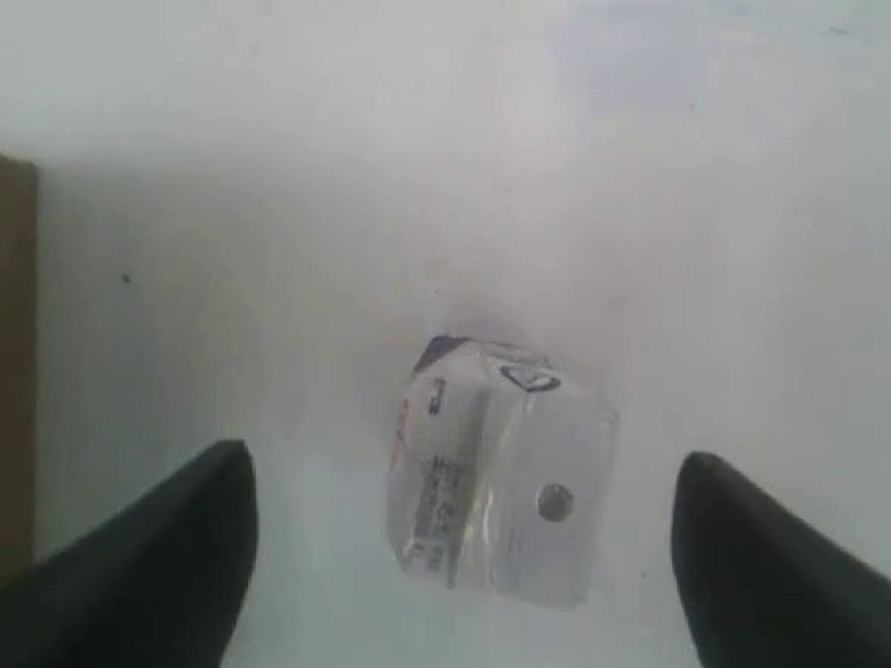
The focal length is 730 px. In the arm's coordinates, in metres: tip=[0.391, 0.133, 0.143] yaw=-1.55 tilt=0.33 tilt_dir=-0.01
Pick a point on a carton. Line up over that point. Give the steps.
Carton: at (501, 472)
Going straight down, the gripper lands at: (464, 472)
Offset right in the image ≈ 0.008 m
Offset up in the image ≈ 0.001 m
Image right, in the arm's axes = (cos(yaw), sin(yaw)) = (cos(-1.55), sin(-1.55)) = (0.021, -1.000)
Image up, in the arm's axes = (-sin(yaw), cos(yaw)) = (1.000, 0.021)
Move = offset right * image right + offset up * image up = 0.008 * (0.021, -1.000) + 0.001 * (1.000, 0.021) = (0.001, -0.008) m
Target = tip + move = (0.391, 0.133) + (0.001, -0.008) = (0.392, 0.125) m
Distance to move = sqrt(0.001^2 + (-0.008)^2) = 0.008 m
Already lined up (within 0.02 m)? 0.008 < 0.02, so yes
